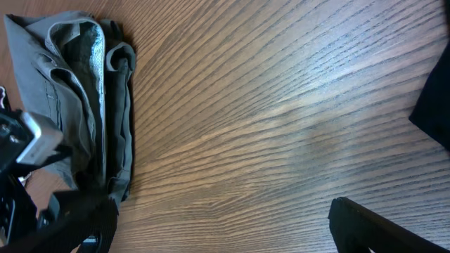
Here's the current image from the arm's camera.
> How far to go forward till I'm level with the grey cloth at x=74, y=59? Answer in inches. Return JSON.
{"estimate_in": 8.6}
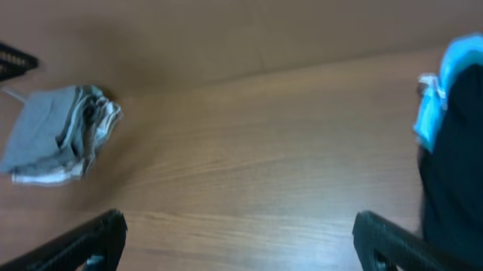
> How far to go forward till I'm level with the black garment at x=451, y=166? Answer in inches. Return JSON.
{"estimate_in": 9.7}
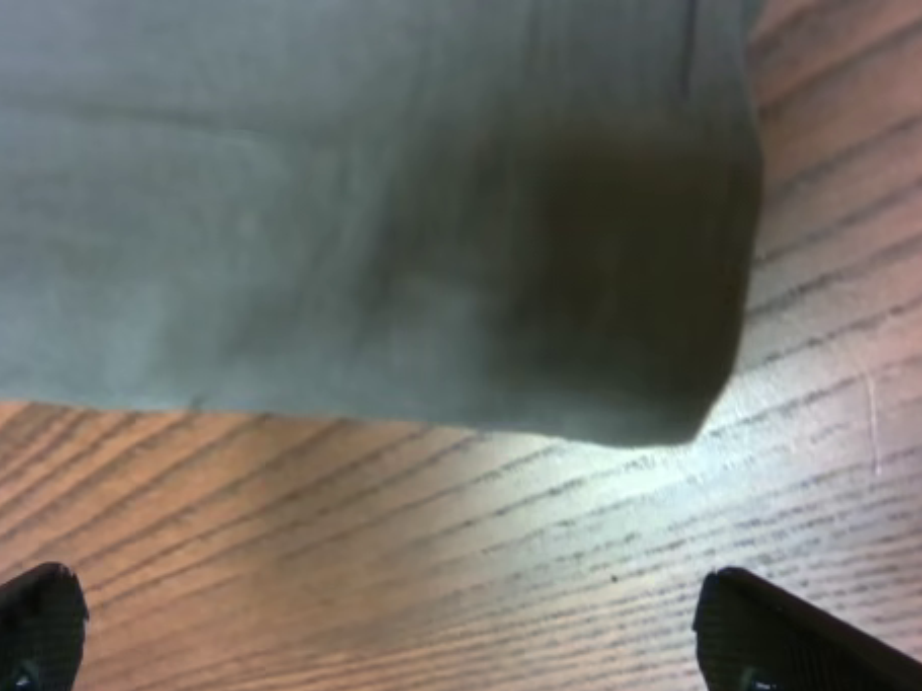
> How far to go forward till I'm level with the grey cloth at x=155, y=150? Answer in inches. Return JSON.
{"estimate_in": 2.1}
